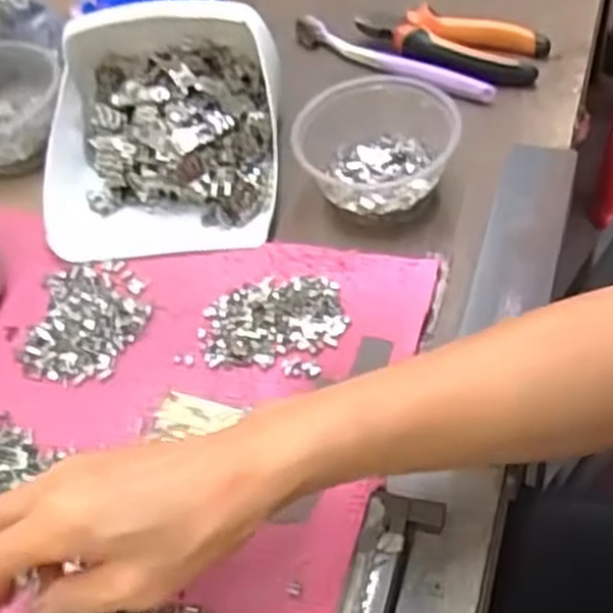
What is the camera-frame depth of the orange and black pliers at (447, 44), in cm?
61.5
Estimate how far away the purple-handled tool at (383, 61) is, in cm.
61.5
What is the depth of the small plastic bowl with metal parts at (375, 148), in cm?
52.5
